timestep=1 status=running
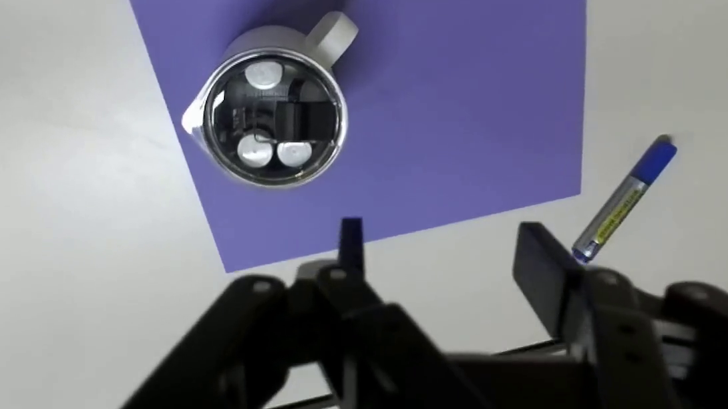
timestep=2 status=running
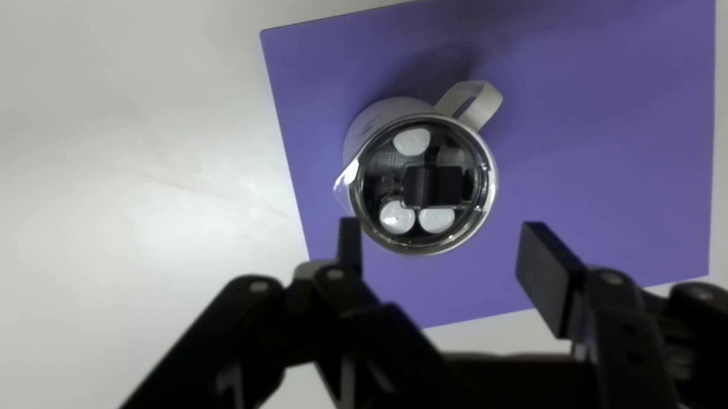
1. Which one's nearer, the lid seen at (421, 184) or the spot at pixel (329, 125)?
lid seen at (421, 184)
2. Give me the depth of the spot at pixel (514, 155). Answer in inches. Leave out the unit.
15.0
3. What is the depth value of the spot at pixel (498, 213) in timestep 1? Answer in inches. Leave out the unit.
17.8
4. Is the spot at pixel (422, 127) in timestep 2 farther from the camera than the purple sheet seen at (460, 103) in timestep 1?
No
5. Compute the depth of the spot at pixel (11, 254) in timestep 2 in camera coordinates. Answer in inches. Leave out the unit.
14.8
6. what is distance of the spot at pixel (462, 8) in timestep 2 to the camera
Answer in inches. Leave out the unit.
13.6
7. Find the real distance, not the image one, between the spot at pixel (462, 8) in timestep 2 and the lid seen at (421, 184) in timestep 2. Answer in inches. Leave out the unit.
5.7
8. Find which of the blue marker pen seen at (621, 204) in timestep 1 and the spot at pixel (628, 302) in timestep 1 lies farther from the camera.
blue marker pen seen at (621, 204) in timestep 1
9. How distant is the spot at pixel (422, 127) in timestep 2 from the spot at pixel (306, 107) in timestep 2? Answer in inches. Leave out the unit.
4.4
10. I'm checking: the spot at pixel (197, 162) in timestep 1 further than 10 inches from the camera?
Yes
